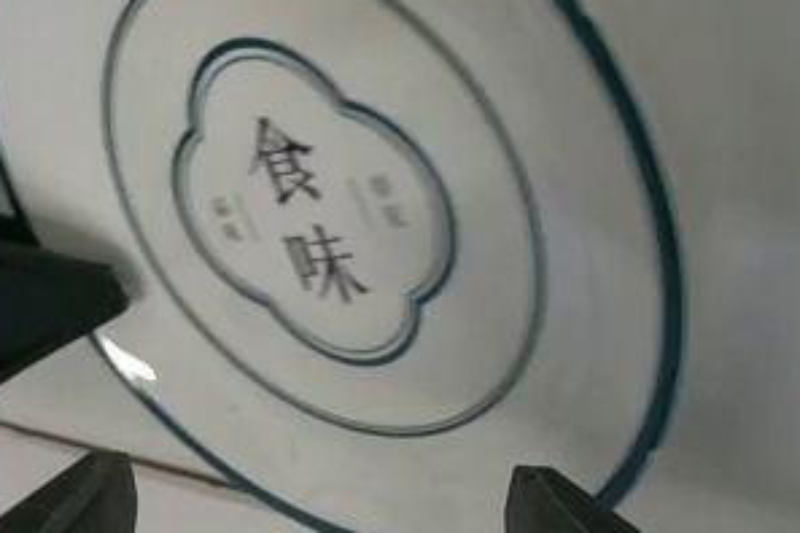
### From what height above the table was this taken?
159 millimeters

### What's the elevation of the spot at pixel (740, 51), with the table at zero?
0 millimeters

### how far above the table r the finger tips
77 millimeters

